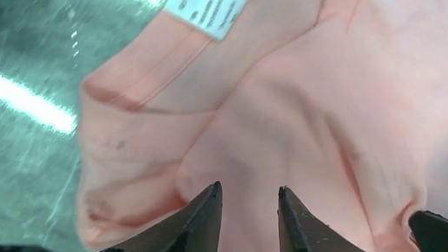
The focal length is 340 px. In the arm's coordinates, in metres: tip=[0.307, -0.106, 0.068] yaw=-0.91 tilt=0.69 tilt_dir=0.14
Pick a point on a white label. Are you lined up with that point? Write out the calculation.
White label: at (206, 2)
Where the gripper would land if lowered vertically: (219, 159)
Error right in the image: about -0.005 m
Error up in the image: about 0.083 m
Image right, in the arm's axes = (cos(yaw), sin(yaw)) = (cos(-0.91), sin(-0.91)) = (0.614, -0.790)
Image up, in the arm's axes = (-sin(yaw), cos(yaw)) = (0.790, 0.614)
Move = error right * image right + error up * image up = -0.005 * (0.614, -0.790) + 0.083 * (0.790, 0.614) = (0.062, 0.055) m
Goal = tip + move = (0.307, -0.106) + (0.062, 0.055) = (0.369, -0.051) m
Distance to move = sqrt(0.062^2 + 0.055^2) = 0.083 m
Lined up (within 0.02 m)? 0.083 >= 0.02, so no
